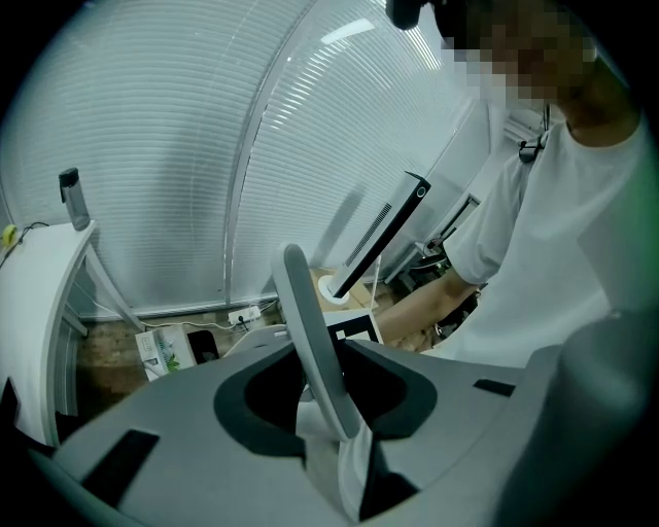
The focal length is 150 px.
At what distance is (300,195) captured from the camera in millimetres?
707

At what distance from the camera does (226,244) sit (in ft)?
2.231

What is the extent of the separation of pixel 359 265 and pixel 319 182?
1.555ft

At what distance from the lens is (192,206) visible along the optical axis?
47.9 cm

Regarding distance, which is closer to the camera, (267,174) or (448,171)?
(267,174)

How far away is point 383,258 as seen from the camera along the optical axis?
71.14 inches

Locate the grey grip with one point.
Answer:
(308, 319)

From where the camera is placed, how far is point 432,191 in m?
1.256

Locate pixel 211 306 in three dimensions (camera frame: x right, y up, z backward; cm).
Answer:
(-78.7, -29.2, -90.1)

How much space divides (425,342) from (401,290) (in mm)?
873

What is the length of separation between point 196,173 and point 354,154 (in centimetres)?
69.1

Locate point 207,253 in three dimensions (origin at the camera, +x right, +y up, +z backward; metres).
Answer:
(-0.592, 0.049, -0.660)

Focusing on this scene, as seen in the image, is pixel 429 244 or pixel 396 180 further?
pixel 429 244

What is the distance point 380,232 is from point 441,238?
6.554 feet

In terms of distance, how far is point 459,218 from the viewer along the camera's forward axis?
192.1 centimetres

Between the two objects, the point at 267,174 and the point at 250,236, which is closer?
the point at 267,174

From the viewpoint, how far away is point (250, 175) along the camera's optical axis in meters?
0.527

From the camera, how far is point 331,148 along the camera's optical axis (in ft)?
1.965
